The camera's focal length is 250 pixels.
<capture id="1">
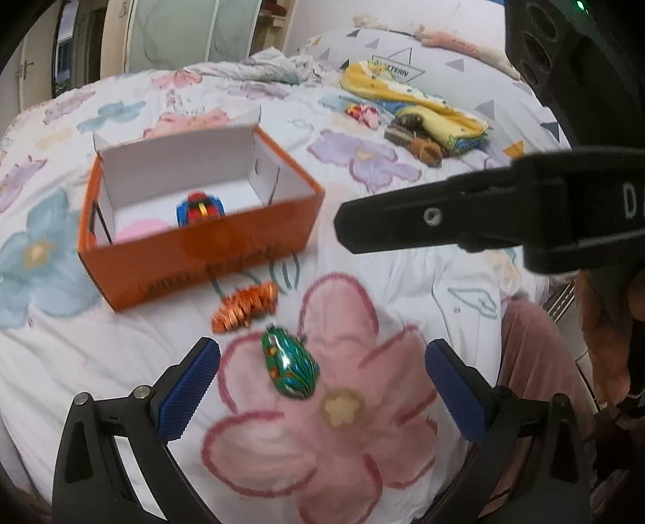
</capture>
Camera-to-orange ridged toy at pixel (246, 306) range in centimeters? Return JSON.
{"value_cm": 20.8}
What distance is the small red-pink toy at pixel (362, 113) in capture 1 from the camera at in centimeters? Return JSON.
{"value_cm": 66.4}
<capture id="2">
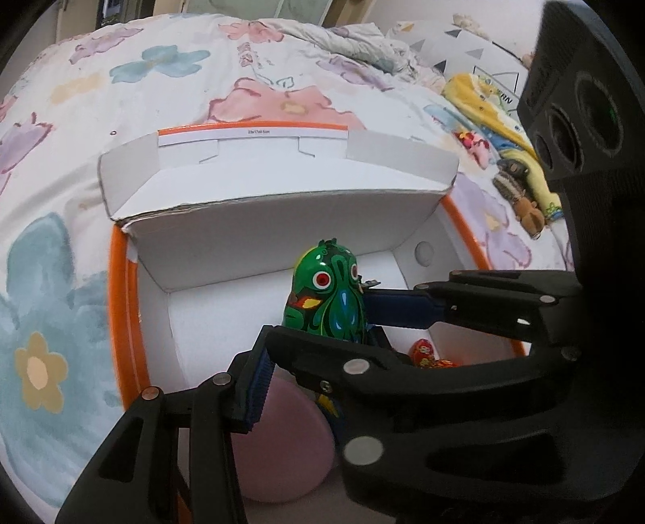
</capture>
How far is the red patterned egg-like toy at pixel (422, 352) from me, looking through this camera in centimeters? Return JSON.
{"value_cm": 19.1}
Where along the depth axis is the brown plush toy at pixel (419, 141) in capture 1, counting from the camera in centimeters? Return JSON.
{"value_cm": 59.6}
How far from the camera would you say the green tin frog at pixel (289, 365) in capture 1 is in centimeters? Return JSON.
{"value_cm": 19.2}
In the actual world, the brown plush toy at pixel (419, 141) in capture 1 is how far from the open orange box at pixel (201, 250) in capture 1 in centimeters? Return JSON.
{"value_cm": 65.3}
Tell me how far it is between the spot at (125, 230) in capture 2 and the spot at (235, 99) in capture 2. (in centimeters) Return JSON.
{"value_cm": 29.2}
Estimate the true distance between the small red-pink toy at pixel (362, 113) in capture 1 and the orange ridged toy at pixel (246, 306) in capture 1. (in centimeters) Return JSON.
{"value_cm": 71.6}
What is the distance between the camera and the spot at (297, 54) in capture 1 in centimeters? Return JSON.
{"value_cm": 165.6}
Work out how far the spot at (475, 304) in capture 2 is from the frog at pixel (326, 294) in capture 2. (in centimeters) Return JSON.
{"value_cm": 6.5}
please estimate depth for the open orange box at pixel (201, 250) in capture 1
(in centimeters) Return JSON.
{"value_cm": 19.0}
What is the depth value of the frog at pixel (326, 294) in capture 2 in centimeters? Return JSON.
{"value_cm": 9.3}
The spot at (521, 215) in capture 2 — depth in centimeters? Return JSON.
{"value_cm": 45.7}
